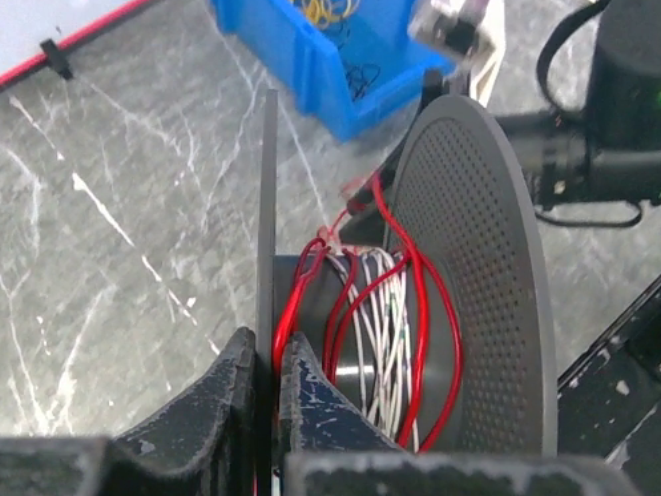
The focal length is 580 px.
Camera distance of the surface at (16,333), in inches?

18 inches

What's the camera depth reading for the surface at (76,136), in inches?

22 inches

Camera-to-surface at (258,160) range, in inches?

22 inches

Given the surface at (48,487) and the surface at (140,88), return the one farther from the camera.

the surface at (140,88)

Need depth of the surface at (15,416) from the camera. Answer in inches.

17 inches

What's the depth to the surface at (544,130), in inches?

13 inches

